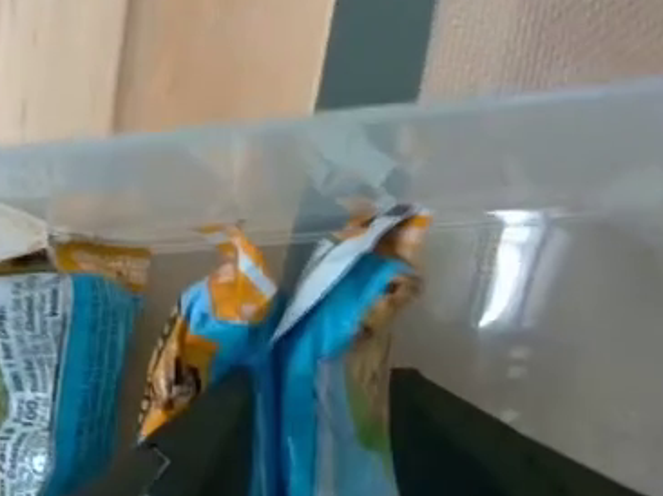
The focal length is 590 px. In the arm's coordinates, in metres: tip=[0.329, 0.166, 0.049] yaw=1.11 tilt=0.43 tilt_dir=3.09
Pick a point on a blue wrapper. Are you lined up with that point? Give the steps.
Blue wrapper: at (307, 431)
Where the gripper would land: (322, 391)
Offset right in the picture ≈ -0.002 m
Offset up in the picture ≈ -0.007 m
Picture right, in the arm's axes = (cos(yaw), sin(yaw)) = (cos(1.11), sin(1.11)) = (0.445, 0.896)
Picture up, in the arm's axes = (-sin(yaw), cos(yaw)) = (-0.896, 0.445)
Move = offset right × picture right + offset up × picture up = -0.002 × (0.445, 0.896) + (-0.007) × (-0.896, 0.445) = (0.005, -0.005) m
New position = tip + move = (0.329, 0.166) + (0.005, -0.005) = (0.334, 0.161) m
Length of the move = √(0.005² + (-0.005)²) = 0.007 m
Lined up (within 0.02 m)? 0.007 < 0.02, so yes
